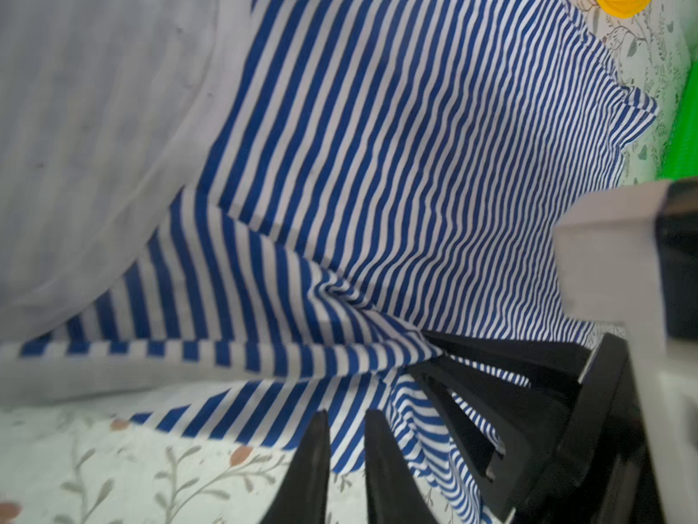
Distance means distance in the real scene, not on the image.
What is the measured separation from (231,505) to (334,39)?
0.669ft

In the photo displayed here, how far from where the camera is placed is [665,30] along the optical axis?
0.34 metres

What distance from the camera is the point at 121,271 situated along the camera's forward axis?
0.352ft

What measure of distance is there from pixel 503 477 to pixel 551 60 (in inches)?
10.57

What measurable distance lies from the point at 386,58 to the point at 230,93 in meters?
0.08

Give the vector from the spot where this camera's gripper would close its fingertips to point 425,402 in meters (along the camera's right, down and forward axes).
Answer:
(0.040, 0.024, 0.067)

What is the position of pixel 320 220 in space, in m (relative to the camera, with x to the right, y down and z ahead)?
(-0.014, -0.019, 0.141)

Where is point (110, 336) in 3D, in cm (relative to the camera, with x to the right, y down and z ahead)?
(-8.5, 2.5, 10.8)

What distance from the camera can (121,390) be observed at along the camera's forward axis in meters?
0.11

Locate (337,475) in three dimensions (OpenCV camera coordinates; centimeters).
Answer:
(-0.6, 10.8, 15.9)

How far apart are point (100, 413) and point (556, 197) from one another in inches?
12.52

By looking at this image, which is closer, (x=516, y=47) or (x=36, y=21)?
(x=36, y=21)

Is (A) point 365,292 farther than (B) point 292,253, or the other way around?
(A) point 365,292

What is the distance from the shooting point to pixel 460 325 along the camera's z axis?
20.0 centimetres

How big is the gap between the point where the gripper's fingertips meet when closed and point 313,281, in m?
0.06

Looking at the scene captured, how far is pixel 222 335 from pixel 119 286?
0.04m

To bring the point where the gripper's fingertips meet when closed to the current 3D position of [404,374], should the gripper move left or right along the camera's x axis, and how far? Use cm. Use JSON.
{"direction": "right", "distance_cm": 2.9}

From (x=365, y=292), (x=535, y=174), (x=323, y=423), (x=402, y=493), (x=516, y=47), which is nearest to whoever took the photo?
(x=402, y=493)

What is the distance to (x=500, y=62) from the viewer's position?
193 millimetres

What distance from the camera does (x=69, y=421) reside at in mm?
105

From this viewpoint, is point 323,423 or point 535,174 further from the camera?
point 535,174

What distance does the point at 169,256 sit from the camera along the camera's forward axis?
113 millimetres

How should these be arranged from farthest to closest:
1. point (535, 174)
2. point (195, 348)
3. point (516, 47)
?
point (535, 174)
point (516, 47)
point (195, 348)

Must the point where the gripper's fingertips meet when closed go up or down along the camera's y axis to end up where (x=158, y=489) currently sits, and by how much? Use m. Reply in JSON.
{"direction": "down", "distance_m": 0.036}

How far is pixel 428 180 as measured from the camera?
173 mm

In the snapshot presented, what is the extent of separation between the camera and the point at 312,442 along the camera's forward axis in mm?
78

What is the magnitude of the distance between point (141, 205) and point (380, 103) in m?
0.12
